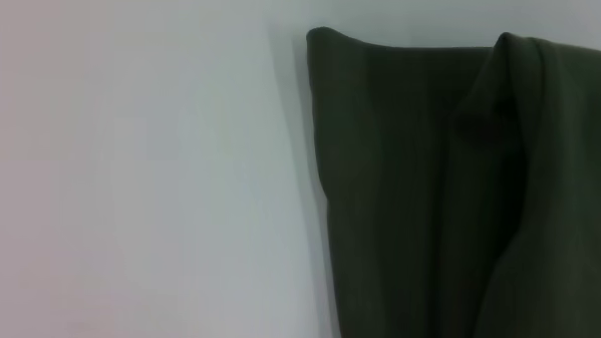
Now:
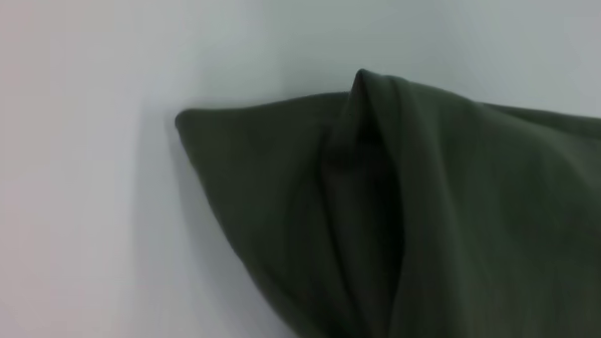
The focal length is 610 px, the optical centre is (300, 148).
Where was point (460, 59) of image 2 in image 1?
out of view
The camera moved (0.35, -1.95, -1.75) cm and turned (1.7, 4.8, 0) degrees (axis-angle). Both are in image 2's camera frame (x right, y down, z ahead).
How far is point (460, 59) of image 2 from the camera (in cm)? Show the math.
Same point in image 1: out of view, so can't triangulate
Estimated depth ≈ 31.0 cm
